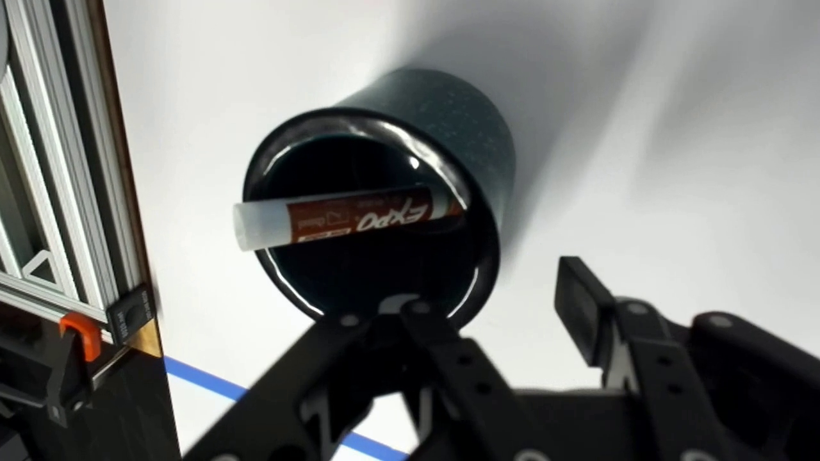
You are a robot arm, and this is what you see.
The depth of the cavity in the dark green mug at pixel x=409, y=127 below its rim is 8.8 centimeters.
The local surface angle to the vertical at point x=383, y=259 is 6 degrees.
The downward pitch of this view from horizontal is 56 degrees.
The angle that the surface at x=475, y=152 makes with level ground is 85 degrees.
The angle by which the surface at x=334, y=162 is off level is 87 degrees.
